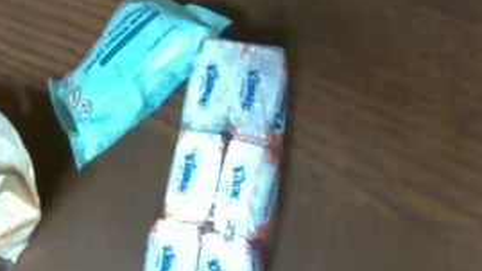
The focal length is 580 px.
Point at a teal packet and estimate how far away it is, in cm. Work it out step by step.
Location: (137, 65)
Edge pixels: (68, 131), (189, 4)
Size in the image = √((189 − 68)² + (131 − 4)²) = 175 px
Real size ≈ 11.4 cm
Depth = focal length × real size / size in the image = 580 × 11.4 / 175 = 37.8 cm
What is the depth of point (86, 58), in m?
0.38
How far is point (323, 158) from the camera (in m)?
0.40
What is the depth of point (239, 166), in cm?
33.1
